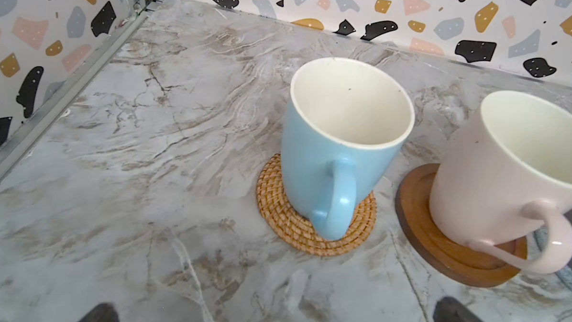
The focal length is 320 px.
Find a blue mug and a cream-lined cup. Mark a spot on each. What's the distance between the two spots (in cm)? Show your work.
Blue mug: at (351, 116), depth ≈ 26.1 cm
Cream-lined cup: at (500, 204), depth ≈ 21.4 cm
Offset across the image ≈ 10.5 cm
Depth offset = 26.1 - 21.4 = 4.7 cm
Distance = sqrt(offset across the image^2 + depth offset^2) = sqrt(10.5^2 + 4.7^2) = 11.5 cm
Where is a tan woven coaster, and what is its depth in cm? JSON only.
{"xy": [293, 227], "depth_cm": 26.4}
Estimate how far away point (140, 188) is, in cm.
27.6
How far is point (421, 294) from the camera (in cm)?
24.8
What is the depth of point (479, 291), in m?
0.256
